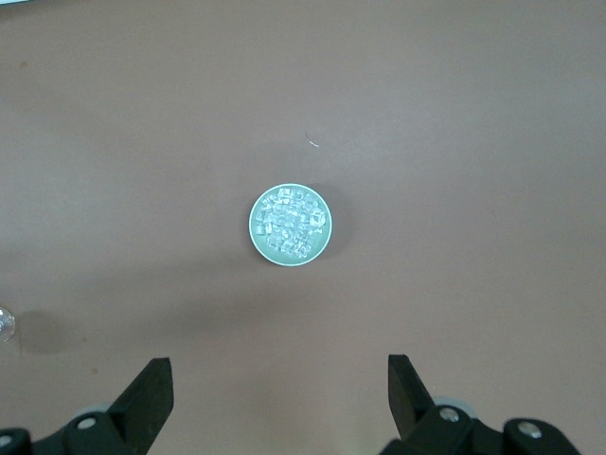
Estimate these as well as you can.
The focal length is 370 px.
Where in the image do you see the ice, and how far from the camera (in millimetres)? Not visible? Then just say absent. (290, 221), 605 millimeters
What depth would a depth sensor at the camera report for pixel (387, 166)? Around 633 millimeters
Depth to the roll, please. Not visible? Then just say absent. absent
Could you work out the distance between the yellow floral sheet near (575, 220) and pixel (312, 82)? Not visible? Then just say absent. absent
